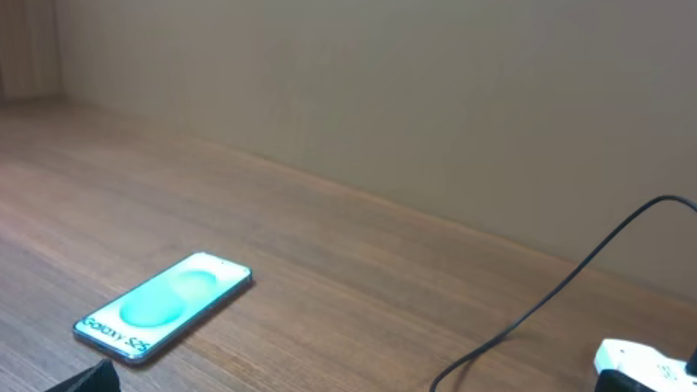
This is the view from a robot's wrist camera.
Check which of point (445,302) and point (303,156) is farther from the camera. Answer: point (303,156)
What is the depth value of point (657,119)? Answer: 49.8 cm
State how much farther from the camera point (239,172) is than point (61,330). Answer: 34.3 cm
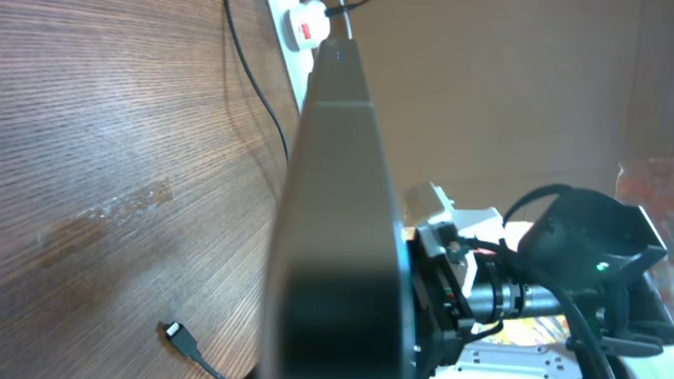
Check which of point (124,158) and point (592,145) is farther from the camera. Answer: point (592,145)
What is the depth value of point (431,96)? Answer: 86.1 cm
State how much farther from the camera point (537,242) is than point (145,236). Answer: 3.4 cm
